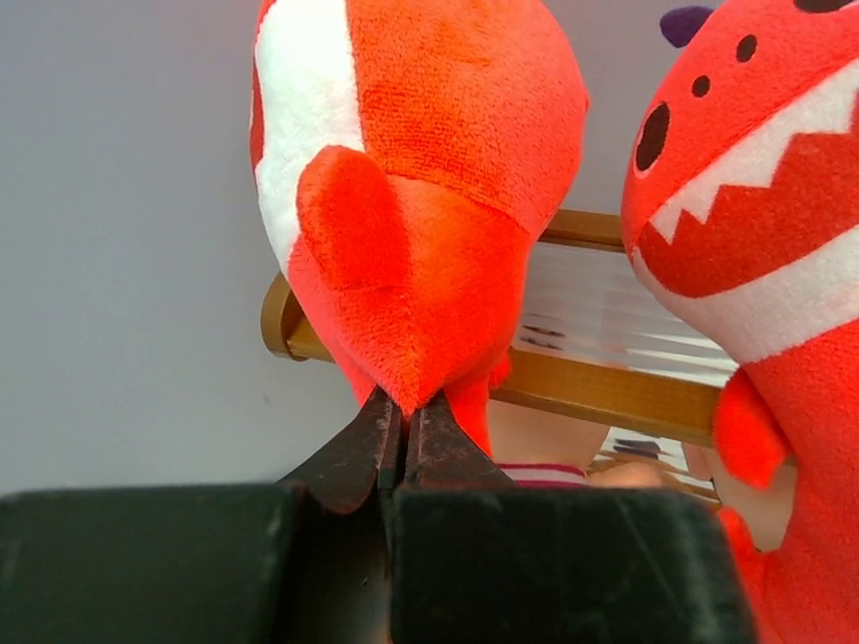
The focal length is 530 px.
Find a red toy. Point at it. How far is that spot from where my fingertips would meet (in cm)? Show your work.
Where the fingertips would meet: at (412, 386), depth ≈ 14.9 cm
Red toy: at (416, 128), depth ≈ 12.6 cm
Forward = object depth − fingertip depth = 12.6 − 14.9 = -2.3 cm
Right of the fingertips ≈ 0.2 cm
Down from the fingertips ≈ -6.5 cm
Total distance = √(forward² + right² + down²) = √((-2.3)² + 0.2² + (-6.5)²) = 6.9 cm
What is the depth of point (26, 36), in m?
0.220
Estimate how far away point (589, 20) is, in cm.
23.2
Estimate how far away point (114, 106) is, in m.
0.246
